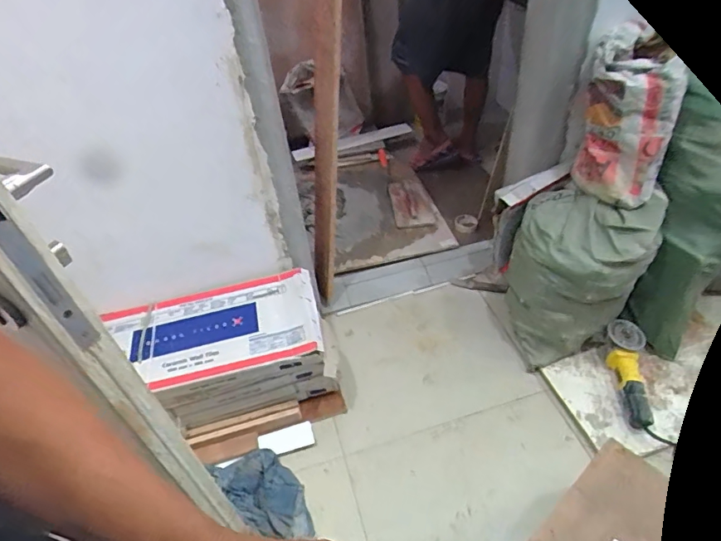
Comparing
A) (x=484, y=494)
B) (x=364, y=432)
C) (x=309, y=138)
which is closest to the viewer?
(x=484, y=494)

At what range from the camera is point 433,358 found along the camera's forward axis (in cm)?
145.4

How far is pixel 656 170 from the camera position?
3.830 feet

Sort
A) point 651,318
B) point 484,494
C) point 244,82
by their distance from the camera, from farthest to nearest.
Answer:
point 651,318, point 484,494, point 244,82

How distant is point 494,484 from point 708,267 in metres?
0.808

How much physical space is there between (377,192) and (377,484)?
118.7cm

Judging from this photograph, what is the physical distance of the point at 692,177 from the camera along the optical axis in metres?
1.194

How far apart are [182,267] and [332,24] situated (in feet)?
2.575

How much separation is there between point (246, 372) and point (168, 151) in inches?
23.24

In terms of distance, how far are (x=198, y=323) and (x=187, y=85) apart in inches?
24.49

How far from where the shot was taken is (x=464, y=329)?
5.048ft

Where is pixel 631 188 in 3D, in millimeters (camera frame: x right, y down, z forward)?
(670, -202, 1165)

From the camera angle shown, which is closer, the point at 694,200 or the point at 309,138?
the point at 694,200

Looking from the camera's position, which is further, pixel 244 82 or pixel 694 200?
pixel 694 200

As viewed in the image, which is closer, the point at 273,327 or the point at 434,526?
the point at 434,526

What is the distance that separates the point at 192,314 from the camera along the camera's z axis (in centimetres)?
134.6

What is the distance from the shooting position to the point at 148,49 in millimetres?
1021

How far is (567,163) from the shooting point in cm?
134.4

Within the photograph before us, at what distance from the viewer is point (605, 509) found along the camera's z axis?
94.5 centimetres

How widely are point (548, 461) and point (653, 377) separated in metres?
0.394

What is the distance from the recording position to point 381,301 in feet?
5.392

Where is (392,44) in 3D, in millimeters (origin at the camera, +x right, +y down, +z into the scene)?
(134, -935, 1952)

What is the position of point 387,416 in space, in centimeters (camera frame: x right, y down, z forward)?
(7.5, 41.6, 134.0)
